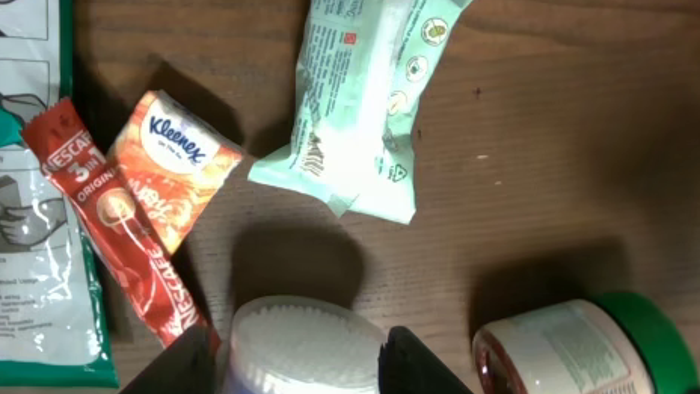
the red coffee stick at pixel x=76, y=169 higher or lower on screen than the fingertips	higher
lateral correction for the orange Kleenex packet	53 mm to the left
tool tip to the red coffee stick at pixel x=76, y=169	147 mm
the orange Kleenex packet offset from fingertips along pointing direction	134 mm
